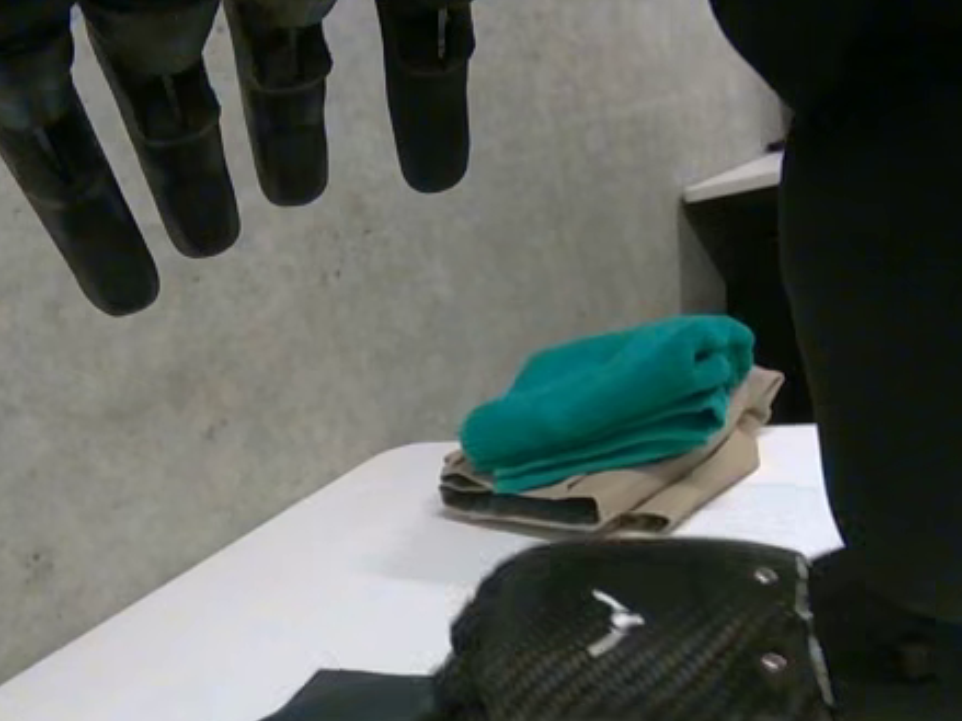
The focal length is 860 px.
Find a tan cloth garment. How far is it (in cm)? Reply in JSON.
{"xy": [647, 498], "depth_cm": 62.0}
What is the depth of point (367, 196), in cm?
99.5
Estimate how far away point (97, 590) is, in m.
0.735
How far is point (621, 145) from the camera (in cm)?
149.6
